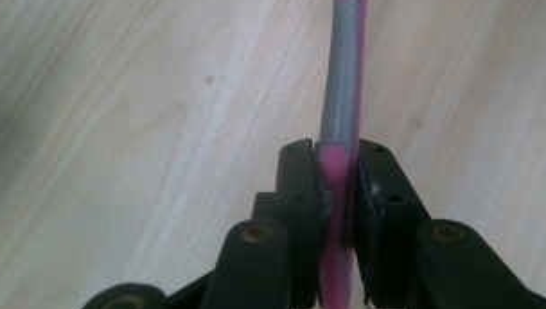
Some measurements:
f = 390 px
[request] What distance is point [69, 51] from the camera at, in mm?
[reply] I'd estimate 160 mm.
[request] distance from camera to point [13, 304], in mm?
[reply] Roughly 150 mm.
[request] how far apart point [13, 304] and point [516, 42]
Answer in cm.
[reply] Close to 22.6 cm.
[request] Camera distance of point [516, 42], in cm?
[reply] Its depth is about 16.0 cm.
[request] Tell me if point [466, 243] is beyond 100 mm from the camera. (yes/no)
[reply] no
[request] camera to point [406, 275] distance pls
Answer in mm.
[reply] It's roughly 71 mm from the lens.
